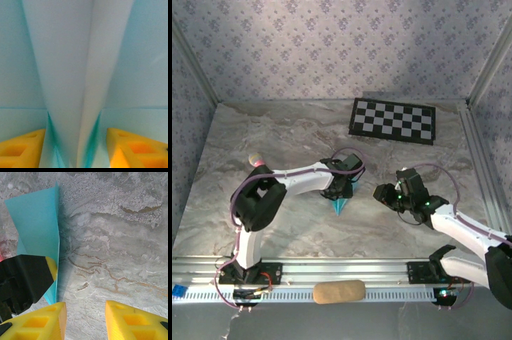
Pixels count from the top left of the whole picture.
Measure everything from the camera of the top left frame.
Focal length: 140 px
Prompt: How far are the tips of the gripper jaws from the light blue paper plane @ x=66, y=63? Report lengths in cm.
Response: 4.9 cm.

